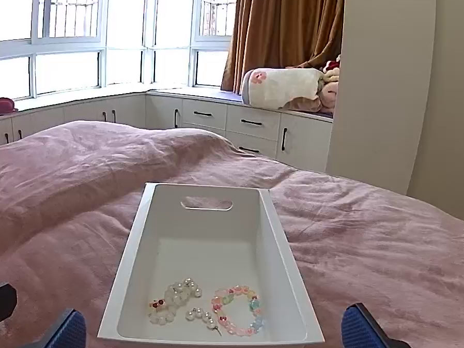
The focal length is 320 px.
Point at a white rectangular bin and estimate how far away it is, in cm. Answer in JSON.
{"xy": [239, 244], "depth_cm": 51.7}
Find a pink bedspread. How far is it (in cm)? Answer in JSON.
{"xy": [38, 214], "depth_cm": 50.0}
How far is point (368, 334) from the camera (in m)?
0.09
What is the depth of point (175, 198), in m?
0.48
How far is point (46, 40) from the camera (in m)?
1.90
